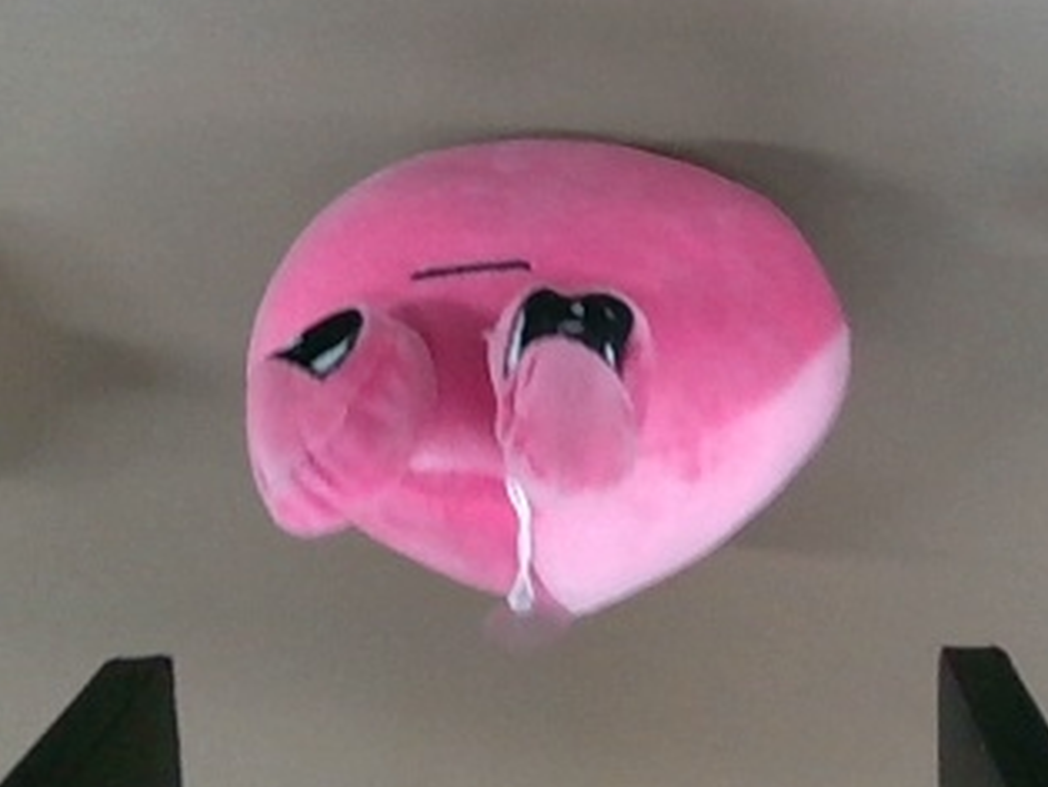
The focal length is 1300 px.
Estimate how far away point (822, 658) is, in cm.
49.8
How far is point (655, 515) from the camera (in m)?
0.357
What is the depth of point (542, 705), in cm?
52.8
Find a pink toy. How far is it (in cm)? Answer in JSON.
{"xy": [545, 365], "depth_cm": 29.7}
